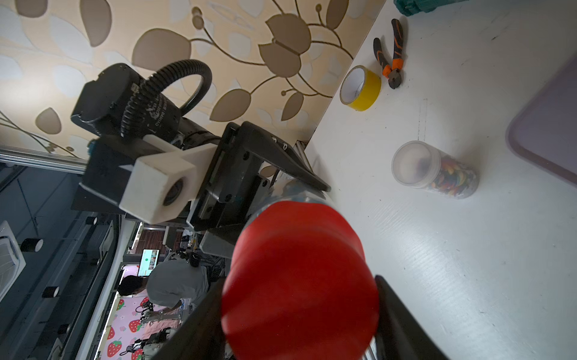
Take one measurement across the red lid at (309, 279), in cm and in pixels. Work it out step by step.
Physical size ≈ 5.7 cm
Edges: (226, 279), (373, 279)
Apparent size = 373 - 226 = 147 px
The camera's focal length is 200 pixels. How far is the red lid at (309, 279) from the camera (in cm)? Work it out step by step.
Distance = focal length · physical size / apparent size = 200 · 5.7 / 147 = 7.8 cm
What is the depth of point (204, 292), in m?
2.993
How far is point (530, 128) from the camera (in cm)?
24.7
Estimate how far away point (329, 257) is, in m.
0.075
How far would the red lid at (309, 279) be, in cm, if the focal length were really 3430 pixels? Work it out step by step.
Distance = focal length · physical size / apparent size = 3430 · 5.7 / 147 = 133.0 cm
